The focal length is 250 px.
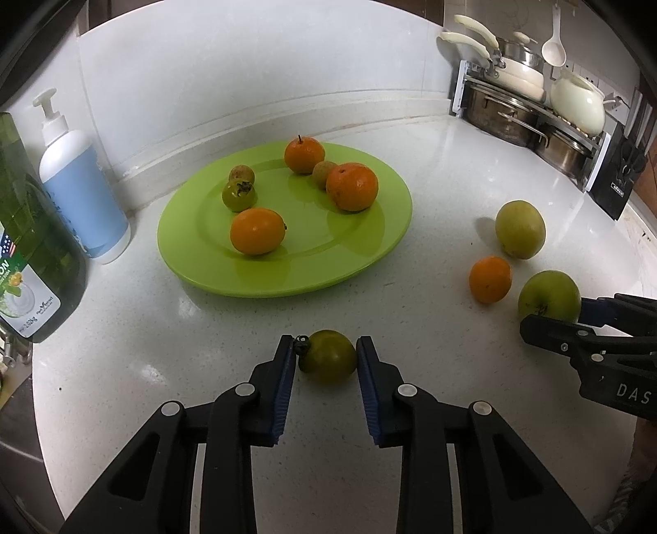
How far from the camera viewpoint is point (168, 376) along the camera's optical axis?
0.403 feet

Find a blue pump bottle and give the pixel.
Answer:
(82, 197)

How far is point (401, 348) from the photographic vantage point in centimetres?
13.6

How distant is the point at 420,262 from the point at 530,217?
0.105 m

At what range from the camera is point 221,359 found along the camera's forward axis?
5.19 inches

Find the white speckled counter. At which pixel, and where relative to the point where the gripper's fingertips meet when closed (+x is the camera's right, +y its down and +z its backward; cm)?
[363,486], offset (1.8, 6.4, 4.1)

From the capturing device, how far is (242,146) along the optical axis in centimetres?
28.3

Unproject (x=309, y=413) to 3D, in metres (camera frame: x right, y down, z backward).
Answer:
(-0.008, 0.068, -0.114)

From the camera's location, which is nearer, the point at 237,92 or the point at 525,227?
the point at 525,227

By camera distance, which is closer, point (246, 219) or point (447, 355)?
point (447, 355)

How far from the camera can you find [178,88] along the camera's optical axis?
0.613ft

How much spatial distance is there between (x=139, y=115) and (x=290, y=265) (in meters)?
0.255

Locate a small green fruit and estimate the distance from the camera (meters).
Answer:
(329, 356), 0.107 meters

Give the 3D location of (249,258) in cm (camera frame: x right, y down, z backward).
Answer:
(-5.2, -1.4, -16.7)

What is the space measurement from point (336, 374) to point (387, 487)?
66mm

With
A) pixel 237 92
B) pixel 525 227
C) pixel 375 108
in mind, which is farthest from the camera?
pixel 375 108

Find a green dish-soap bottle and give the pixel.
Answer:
(25, 263)

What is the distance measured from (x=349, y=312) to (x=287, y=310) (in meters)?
0.038

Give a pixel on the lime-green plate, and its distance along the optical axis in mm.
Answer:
[361,263], 151 mm

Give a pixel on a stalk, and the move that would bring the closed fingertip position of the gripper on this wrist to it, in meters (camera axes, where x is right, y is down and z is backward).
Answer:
(300, 139), offset (-0.025, -0.172, -0.089)

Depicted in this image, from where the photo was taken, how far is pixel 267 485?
0.089m

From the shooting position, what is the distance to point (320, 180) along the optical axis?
21.7cm

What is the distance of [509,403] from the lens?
107 mm
